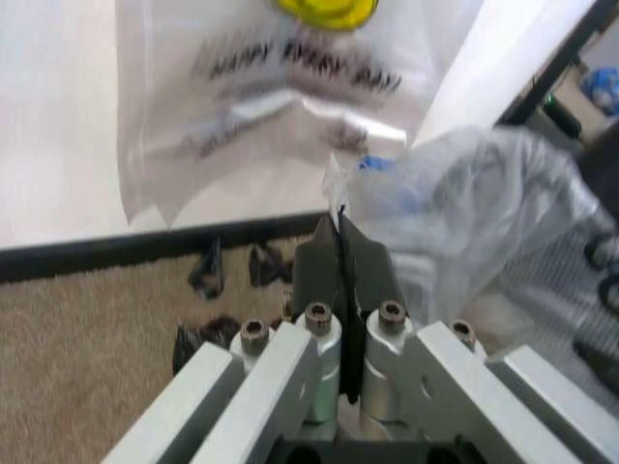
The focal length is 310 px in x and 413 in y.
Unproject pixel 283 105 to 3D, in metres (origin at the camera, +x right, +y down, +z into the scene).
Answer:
(-0.026, -0.104, 0.339)

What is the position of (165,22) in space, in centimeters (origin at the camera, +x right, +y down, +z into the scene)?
(-8.8, -9.8, 19.3)

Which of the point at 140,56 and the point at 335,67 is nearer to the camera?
the point at 140,56

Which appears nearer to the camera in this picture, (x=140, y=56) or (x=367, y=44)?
(x=140, y=56)

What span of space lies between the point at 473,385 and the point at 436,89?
35.2 cm

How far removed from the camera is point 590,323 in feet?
0.75

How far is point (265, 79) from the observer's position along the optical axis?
310 mm

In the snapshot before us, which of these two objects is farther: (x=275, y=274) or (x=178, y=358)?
(x=275, y=274)

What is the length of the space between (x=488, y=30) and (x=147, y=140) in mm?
454

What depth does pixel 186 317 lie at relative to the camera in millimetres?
468

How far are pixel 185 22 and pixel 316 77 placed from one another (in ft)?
0.51

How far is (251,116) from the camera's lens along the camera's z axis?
0.32m

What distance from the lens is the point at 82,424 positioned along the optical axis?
1.203 feet

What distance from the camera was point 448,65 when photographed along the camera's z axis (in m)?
0.35

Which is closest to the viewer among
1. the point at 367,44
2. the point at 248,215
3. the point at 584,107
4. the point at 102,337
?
the point at 367,44

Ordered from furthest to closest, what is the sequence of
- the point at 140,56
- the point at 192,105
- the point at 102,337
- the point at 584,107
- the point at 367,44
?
the point at 584,107 → the point at 102,337 → the point at 367,44 → the point at 192,105 → the point at 140,56

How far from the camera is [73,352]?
0.39m

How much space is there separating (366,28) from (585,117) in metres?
2.09

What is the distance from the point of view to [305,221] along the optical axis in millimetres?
584

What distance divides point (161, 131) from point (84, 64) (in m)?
0.09

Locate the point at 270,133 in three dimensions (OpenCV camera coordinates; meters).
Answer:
(-0.042, -0.085, 0.356)

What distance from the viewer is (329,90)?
34.1cm

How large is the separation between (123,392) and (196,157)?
10.46 inches
